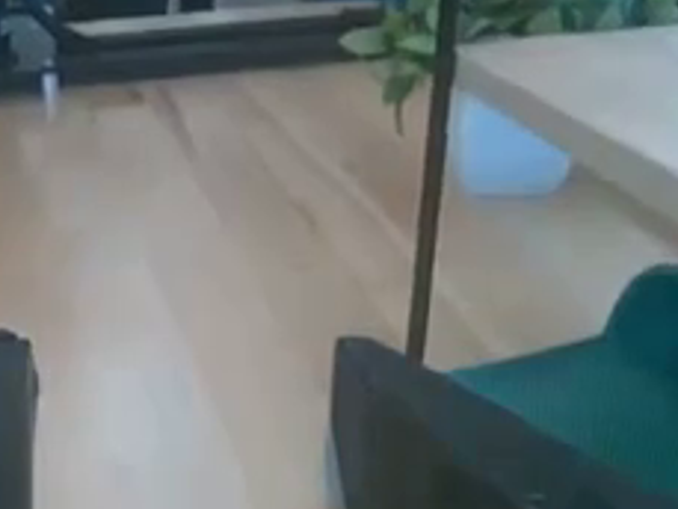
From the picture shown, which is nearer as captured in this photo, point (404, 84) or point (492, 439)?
point (492, 439)

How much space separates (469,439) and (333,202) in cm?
49.4

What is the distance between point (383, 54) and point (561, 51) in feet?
0.793

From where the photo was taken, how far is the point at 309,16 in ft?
2.782

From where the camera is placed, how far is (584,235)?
563 millimetres

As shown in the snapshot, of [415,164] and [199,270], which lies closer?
[199,270]

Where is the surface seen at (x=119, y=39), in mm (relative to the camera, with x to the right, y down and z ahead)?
(-179, -177, 778)

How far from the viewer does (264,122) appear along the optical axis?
0.693m

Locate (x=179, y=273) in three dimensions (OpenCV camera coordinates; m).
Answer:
(-0.082, 0.010, 0.492)

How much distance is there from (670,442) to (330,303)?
0.548 ft

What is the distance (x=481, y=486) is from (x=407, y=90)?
0.505m

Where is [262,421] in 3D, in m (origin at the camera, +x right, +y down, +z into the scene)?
(-0.032, 0.067, 0.392)

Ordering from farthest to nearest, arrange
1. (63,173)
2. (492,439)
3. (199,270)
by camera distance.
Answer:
(63,173)
(199,270)
(492,439)

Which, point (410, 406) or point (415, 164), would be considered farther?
point (415, 164)

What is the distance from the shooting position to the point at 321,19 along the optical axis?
2.761 feet

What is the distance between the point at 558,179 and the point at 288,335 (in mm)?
224

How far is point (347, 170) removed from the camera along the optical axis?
623 millimetres

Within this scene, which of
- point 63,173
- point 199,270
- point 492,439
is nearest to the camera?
point 492,439

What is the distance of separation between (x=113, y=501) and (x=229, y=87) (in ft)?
1.544

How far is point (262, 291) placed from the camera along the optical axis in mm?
484

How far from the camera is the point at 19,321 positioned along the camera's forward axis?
17.27 inches

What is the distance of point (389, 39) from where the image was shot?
0.563 m

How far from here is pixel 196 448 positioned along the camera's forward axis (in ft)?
1.222
